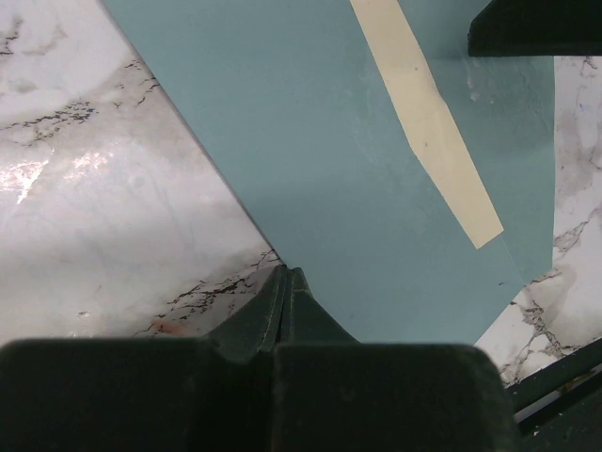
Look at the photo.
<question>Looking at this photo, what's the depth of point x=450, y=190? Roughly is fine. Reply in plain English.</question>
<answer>The camera is 19 cm from point x=450, y=190.</answer>
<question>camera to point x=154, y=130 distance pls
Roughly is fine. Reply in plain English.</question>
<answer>I'd say 13 cm.</answer>
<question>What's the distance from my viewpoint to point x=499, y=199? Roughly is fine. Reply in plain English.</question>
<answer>The depth is 20 cm.</answer>
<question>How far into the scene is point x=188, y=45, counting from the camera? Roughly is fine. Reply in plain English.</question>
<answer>Roughly 13 cm.</answer>
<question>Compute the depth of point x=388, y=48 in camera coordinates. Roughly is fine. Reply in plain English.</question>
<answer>The camera is 17 cm from point x=388, y=48.</answer>
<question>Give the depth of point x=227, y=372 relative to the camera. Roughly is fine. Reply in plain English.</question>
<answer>Maybe 4 cm.</answer>
